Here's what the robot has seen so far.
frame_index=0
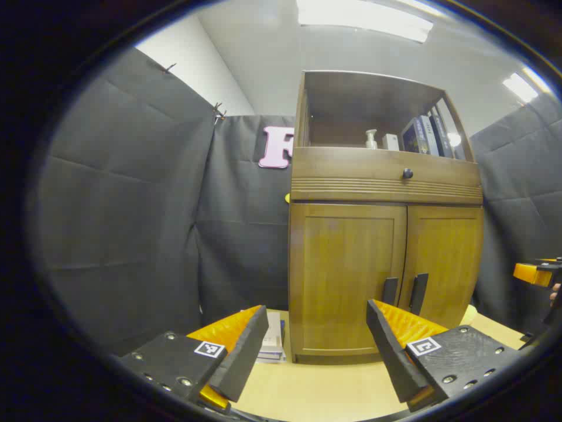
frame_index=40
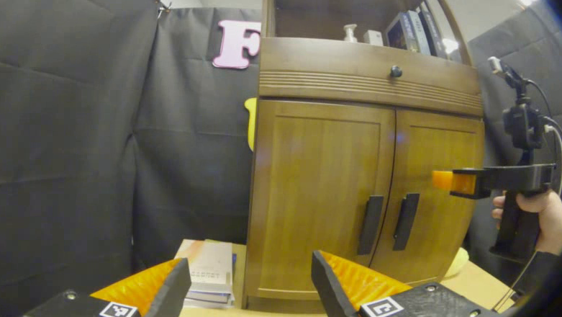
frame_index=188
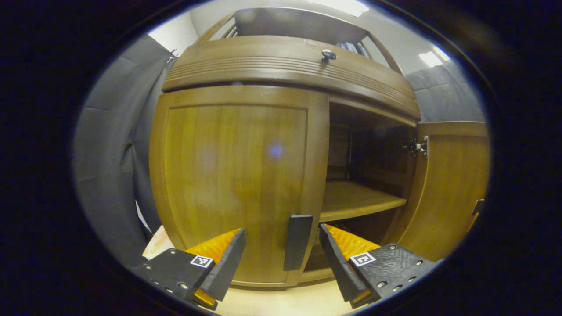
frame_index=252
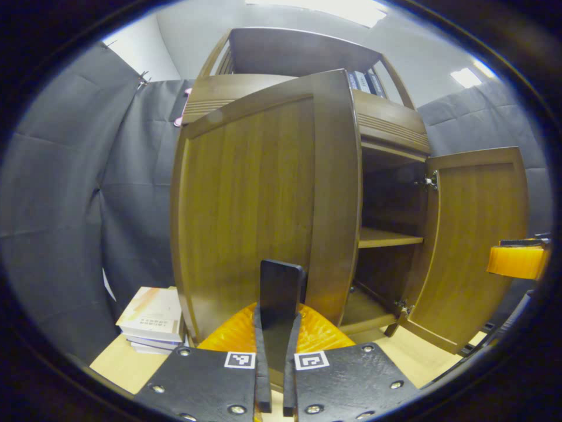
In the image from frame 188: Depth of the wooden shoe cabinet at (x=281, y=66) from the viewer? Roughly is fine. 7in
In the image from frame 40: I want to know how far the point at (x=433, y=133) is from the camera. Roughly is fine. 18in
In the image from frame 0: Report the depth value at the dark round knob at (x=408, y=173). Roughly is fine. 16in
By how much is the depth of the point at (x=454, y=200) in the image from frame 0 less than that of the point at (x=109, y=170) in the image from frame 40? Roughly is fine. 15in
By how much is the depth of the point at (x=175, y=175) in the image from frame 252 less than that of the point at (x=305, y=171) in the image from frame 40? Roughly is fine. 8in
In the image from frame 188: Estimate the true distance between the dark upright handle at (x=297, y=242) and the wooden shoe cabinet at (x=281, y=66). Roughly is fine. 12in
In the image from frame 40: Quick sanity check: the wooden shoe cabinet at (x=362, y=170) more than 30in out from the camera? nope
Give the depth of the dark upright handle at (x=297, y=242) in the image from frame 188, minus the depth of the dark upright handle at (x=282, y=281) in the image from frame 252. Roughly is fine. 2in
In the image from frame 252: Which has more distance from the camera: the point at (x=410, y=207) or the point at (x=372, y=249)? the point at (x=372, y=249)
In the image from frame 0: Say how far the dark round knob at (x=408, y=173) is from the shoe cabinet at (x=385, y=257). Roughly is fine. 10in
